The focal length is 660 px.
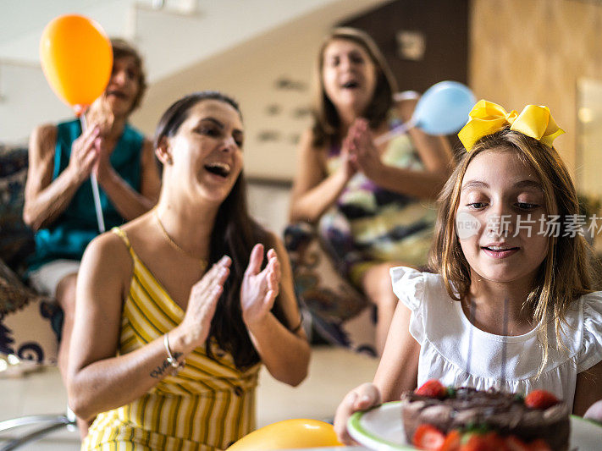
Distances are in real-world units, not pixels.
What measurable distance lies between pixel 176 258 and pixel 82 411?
27cm

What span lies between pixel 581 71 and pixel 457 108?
8.51ft

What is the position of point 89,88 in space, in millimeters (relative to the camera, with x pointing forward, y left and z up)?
(1397, 448, 291)

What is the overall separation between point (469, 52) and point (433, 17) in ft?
0.93

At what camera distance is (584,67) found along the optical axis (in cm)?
384

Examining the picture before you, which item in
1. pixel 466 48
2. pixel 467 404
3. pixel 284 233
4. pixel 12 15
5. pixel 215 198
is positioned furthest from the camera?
pixel 466 48

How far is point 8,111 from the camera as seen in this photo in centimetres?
215

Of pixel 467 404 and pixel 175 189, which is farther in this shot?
pixel 175 189

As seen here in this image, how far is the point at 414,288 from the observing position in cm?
75

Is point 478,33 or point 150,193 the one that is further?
point 478,33

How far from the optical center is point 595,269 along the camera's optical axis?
2.46 ft

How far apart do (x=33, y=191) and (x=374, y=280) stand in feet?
2.78

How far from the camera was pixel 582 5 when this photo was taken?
387cm

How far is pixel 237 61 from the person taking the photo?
302 cm

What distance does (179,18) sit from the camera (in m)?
2.37

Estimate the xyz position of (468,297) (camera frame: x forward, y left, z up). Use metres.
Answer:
(0.74, -0.19, -0.08)

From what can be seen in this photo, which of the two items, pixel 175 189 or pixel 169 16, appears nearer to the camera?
pixel 175 189

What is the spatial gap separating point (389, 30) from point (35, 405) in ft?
8.05

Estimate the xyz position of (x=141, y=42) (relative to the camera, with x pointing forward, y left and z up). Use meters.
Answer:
(2.30, 0.56, 0.64)

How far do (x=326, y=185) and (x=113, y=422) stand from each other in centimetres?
92

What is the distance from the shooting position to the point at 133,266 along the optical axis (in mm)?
1019

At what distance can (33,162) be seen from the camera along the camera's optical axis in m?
1.53

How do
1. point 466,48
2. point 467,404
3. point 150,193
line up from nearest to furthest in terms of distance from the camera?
1. point 467,404
2. point 150,193
3. point 466,48
